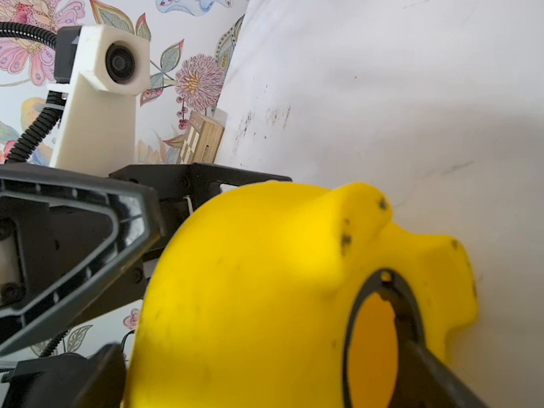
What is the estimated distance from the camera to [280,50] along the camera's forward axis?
1.042 feet

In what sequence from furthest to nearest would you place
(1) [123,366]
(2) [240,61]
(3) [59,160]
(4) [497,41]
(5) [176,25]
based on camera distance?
(5) [176,25] → (2) [240,61] → (3) [59,160] → (4) [497,41] → (1) [123,366]

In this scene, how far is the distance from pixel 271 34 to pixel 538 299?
33.5cm

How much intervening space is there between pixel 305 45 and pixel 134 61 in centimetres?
15.0

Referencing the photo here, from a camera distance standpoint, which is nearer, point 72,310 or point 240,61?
point 72,310

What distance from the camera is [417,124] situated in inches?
5.86

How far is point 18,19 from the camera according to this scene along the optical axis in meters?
0.443

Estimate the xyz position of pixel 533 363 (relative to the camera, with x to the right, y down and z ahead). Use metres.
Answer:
(0.073, 0.041, 0.099)

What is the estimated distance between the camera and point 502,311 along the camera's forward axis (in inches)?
4.26

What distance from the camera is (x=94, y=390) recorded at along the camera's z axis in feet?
0.266

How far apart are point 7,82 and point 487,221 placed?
60.0 cm

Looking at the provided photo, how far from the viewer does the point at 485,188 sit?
0.118 meters

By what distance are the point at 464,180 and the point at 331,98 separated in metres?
0.113

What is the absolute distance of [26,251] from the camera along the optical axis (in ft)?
0.377

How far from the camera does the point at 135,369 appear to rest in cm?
8.2

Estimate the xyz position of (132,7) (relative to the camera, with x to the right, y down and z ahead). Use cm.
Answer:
(-21.6, -28.6, 49.0)

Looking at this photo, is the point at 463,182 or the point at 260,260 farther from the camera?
the point at 463,182

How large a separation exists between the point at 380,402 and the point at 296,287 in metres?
0.036

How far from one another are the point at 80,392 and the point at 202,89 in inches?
21.46

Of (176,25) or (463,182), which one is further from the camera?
(176,25)

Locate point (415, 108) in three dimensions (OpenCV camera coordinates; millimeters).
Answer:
(65, -41, 152)

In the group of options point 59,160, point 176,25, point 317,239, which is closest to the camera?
point 317,239

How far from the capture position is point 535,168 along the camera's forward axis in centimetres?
10.5
